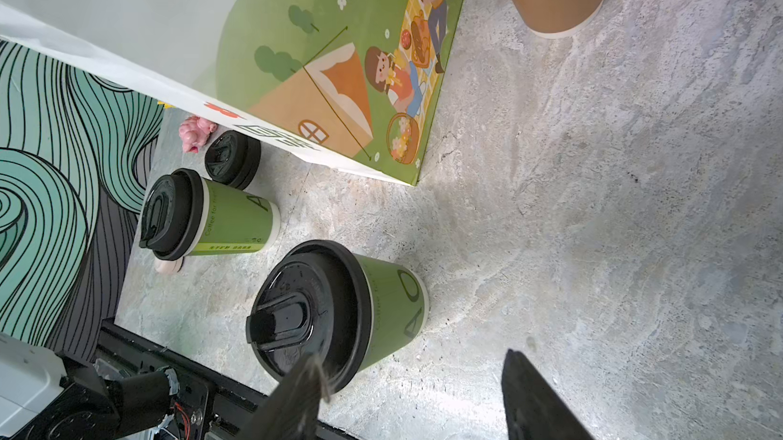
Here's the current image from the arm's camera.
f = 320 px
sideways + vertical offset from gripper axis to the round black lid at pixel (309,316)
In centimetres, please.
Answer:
The gripper should go 5.6 centimetres to the left and 5.9 centimetres down.
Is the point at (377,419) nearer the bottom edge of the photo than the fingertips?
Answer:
Yes.
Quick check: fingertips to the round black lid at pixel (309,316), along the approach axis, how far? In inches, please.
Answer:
About 2.9 inches along the axis.
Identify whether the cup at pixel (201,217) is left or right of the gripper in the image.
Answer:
From what I can see, left.
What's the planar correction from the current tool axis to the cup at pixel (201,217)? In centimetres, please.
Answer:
The sideways and vertical offset from the gripper's axis to the cup at pixel (201,217) is 20.1 centimetres to the left and 8.0 centimetres down.
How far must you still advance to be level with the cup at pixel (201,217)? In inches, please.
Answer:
Looks like 8.2 inches.
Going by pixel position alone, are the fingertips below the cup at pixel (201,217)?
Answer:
Yes.
